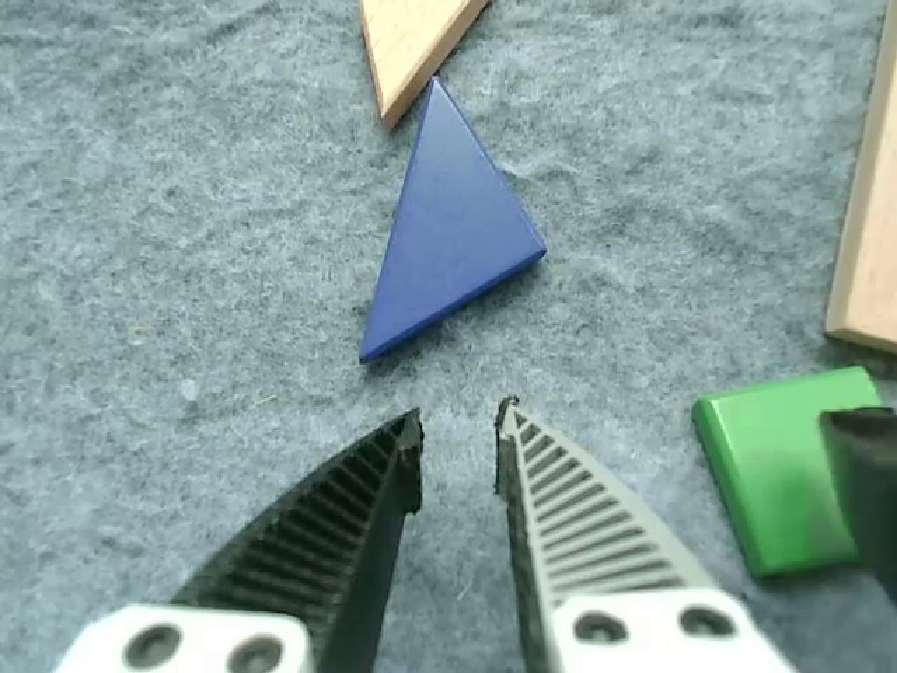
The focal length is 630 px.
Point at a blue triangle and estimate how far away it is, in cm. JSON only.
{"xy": [463, 237], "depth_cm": 13.7}
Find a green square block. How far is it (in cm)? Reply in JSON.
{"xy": [761, 435], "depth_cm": 12.6}
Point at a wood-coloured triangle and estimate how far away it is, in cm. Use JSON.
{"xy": [409, 34], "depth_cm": 14.4}
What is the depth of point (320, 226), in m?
0.148
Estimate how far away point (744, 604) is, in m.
0.128
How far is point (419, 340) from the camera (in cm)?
14.3
